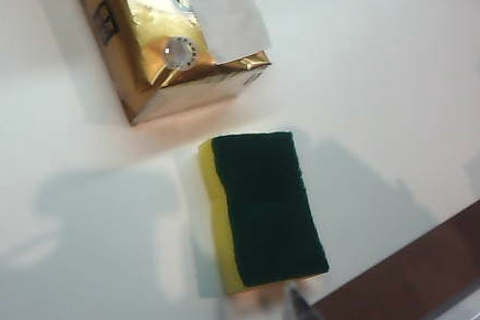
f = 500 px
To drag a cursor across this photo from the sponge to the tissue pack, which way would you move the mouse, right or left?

left

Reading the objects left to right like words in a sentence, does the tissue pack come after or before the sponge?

before

